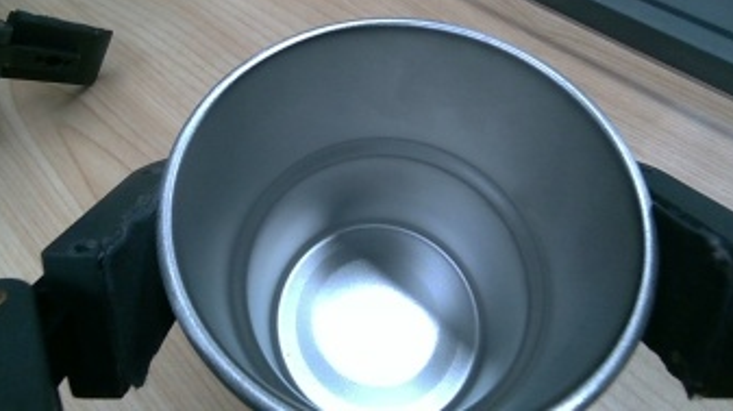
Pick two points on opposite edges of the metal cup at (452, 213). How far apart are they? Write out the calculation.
Actual size ≈ 6.6 cm
Endpoints: (161, 216), (646, 212)
Apparent size = √((646 - 161)² + (216 - 212)²) = 485 px
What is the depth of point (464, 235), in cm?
11.4
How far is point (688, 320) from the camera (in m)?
0.064
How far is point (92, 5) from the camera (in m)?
0.231
